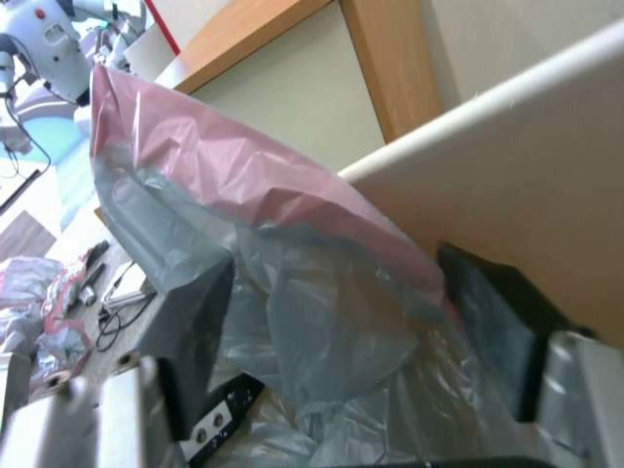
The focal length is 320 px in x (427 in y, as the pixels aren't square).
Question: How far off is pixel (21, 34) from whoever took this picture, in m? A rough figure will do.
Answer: 1.43

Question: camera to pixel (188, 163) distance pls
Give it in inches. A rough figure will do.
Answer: 5

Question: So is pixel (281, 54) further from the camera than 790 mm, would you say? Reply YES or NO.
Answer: NO

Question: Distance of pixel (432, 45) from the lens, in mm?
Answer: 615

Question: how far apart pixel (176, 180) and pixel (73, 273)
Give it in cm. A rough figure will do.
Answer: 164

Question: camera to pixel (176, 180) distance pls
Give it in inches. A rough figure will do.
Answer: 5

